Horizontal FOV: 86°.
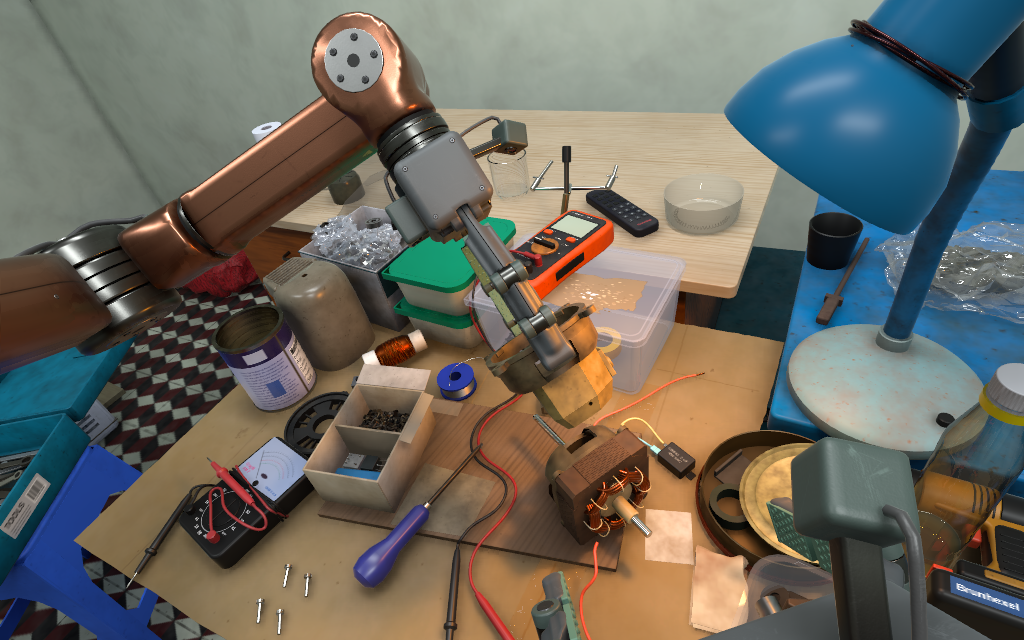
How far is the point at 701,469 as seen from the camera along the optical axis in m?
0.63

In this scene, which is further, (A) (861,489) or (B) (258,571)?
(B) (258,571)

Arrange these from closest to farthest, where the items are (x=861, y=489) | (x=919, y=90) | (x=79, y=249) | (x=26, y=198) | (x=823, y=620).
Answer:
(x=861, y=489) → (x=823, y=620) → (x=919, y=90) → (x=79, y=249) → (x=26, y=198)

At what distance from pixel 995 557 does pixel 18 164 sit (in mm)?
3307

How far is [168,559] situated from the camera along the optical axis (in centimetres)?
66.3

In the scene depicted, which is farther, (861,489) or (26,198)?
(26,198)

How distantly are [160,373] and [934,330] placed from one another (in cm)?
237.8

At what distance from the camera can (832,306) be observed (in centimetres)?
73.1

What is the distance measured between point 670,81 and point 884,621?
4.993 ft

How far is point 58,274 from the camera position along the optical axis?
44.4cm

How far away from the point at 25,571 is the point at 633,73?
1743 mm

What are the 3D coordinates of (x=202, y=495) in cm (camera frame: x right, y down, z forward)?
(-40.9, 23.2, 72.8)

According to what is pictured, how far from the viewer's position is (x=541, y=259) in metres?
0.73

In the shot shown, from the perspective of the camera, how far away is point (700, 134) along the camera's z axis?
1169 mm

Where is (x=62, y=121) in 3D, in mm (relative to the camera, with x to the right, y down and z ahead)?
(-2040, -901, 2500)

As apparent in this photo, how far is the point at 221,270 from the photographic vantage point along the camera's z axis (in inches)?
93.13

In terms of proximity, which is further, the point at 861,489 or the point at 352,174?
the point at 352,174

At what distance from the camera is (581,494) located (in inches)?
20.77

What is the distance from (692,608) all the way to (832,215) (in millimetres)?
596

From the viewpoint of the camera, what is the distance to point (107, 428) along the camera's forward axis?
74.51 inches

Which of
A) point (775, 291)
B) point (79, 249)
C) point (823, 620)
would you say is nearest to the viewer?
point (823, 620)

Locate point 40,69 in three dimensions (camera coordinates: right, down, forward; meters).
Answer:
(-2.053, -1.091, 2.399)

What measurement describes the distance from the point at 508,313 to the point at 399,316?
0.43 meters
